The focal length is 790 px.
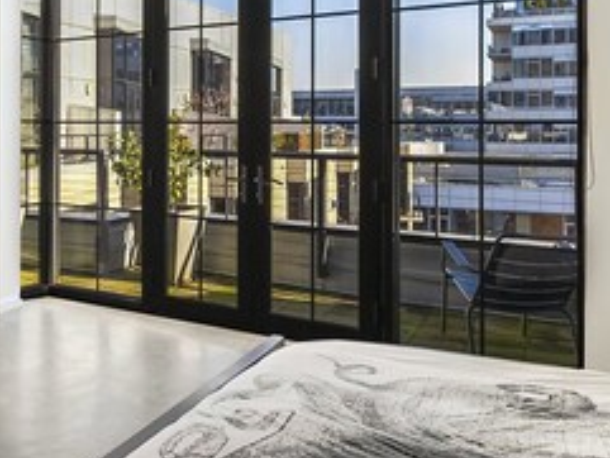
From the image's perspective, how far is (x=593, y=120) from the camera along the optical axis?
399 cm

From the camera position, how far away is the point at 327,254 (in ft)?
15.9

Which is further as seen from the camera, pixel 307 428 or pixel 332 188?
pixel 332 188

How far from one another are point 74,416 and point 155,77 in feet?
8.26

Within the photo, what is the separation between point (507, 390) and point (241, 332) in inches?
122

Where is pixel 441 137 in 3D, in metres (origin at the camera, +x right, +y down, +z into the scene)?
(0.69, -0.50, 4.50)

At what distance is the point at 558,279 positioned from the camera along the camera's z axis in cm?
439

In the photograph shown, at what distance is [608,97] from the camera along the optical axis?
3.95 meters

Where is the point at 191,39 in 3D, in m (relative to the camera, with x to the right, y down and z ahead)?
(-0.75, -1.25, 5.11)

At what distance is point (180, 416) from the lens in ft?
5.99

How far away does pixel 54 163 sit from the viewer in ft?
18.4

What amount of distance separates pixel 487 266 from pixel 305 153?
116cm

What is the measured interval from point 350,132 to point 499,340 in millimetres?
1335

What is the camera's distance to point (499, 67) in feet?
14.3

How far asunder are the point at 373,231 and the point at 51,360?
192cm

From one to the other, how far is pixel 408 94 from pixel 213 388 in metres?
2.86

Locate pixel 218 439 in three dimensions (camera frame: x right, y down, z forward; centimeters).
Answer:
(-18, 41, 164)

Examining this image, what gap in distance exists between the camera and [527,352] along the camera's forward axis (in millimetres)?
4522

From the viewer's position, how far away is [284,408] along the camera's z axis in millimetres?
1826
